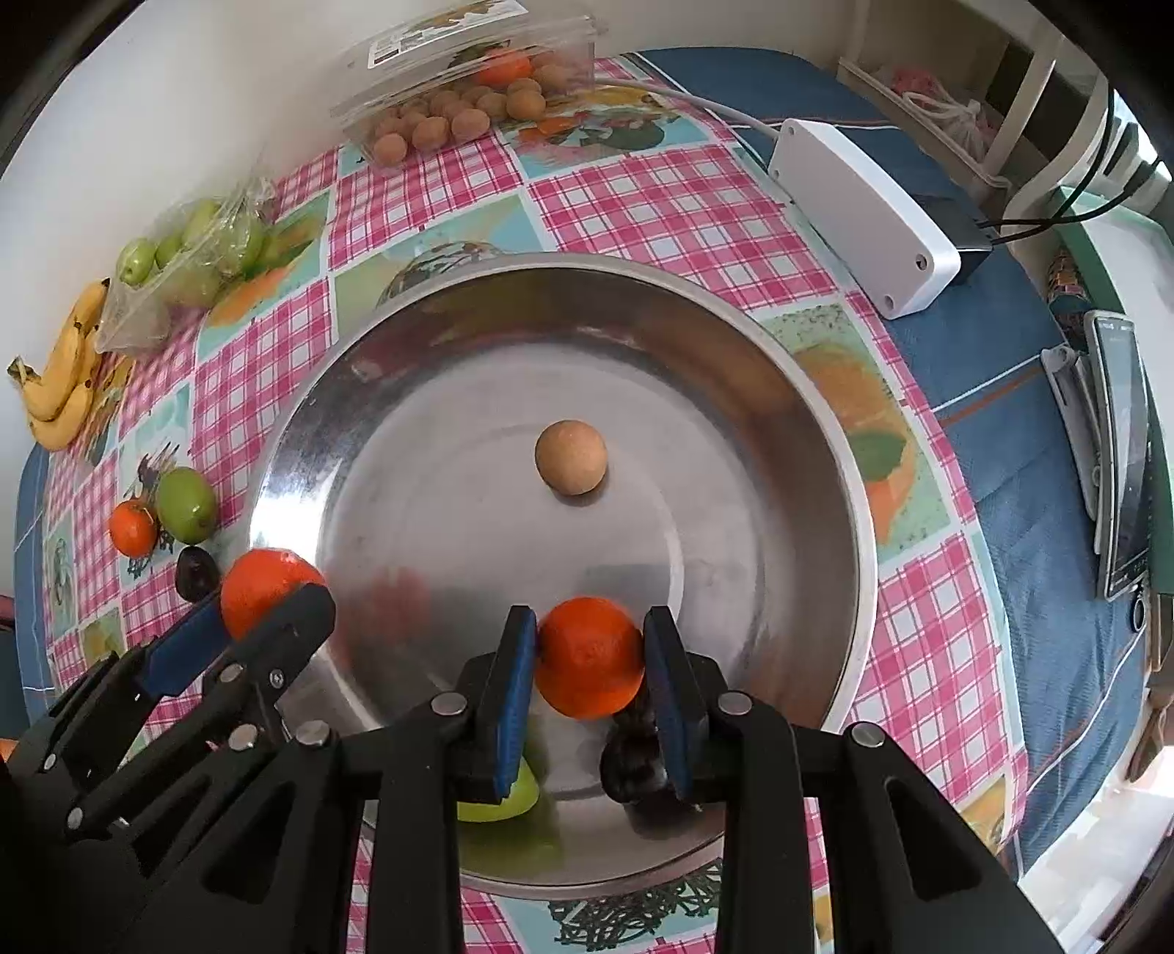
Give me the width of the tan round fruit at pixel x=571, y=456, please.
Options: 0.013 m | 0.025 m
Answer: 0.025 m
Say which is more distant from the camera: the tan round fruit at pixel x=571, y=456 or the smaller orange.
Options: the smaller orange | the tan round fruit
Answer: the tan round fruit
the depth at the dark fruit at pixel x=631, y=764?
Options: 0.267 m | 0.131 m
Answer: 0.131 m
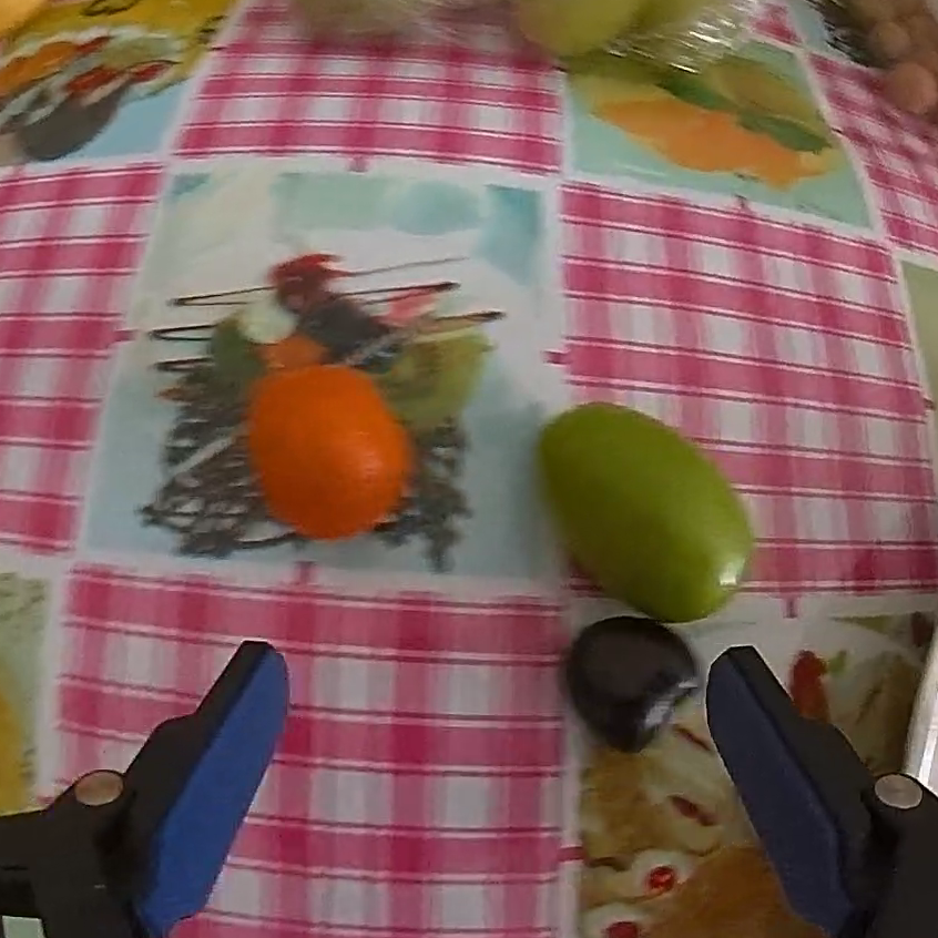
Give me the width of the dark plum, please.
Options: 0.028 m | 0.050 m
Answer: 0.028 m
the depth at the dark plum?
Options: 0.083 m | 0.137 m | 0.226 m | 0.050 m
Answer: 0.137 m
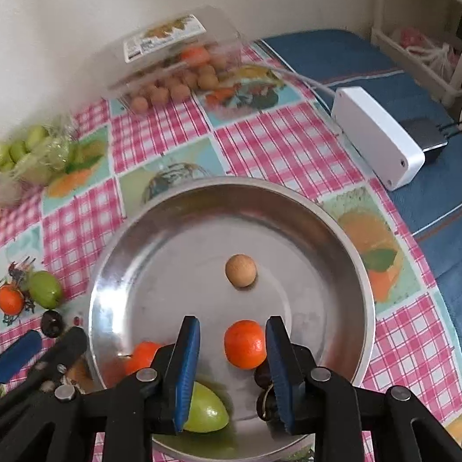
Give me the width of the small tan fruit at pixel x=240, y=270, please.
Options: 0.040 m | 0.056 m | 0.080 m | 0.028 m
Answer: 0.028 m
the depth at the green fruit at pixel x=206, y=408?
Options: 0.036 m | 0.103 m | 0.176 m | 0.061 m
Answer: 0.176 m
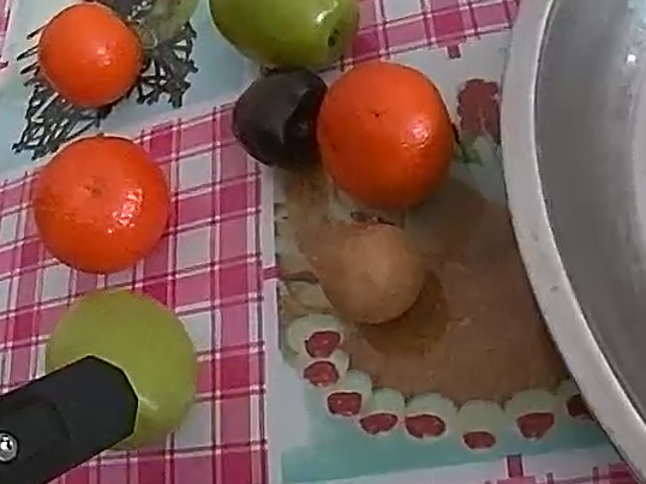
Give me the width of the small brown fruit, please.
Options: 0.024 m | 0.070 m | 0.041 m
Answer: 0.024 m
the depth at the dark plum?
Options: 0.089 m | 0.192 m
Answer: 0.192 m
